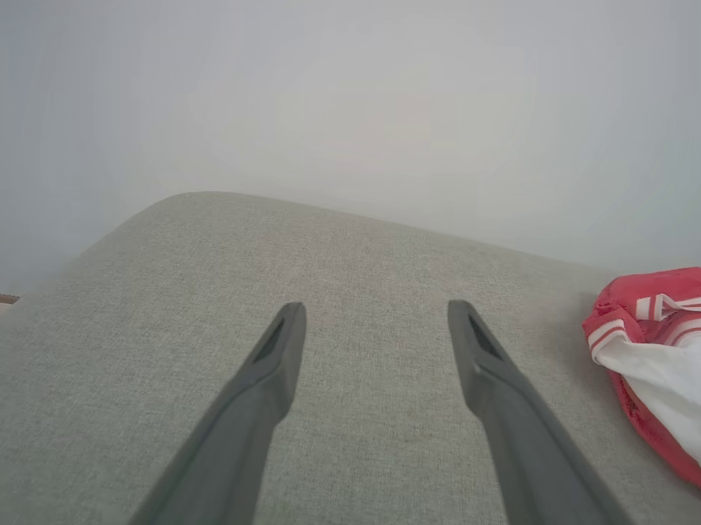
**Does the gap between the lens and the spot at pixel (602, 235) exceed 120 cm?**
No

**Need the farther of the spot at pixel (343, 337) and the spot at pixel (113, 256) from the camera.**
The spot at pixel (113, 256)

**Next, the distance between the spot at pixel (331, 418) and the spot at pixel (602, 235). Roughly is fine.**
62 cm

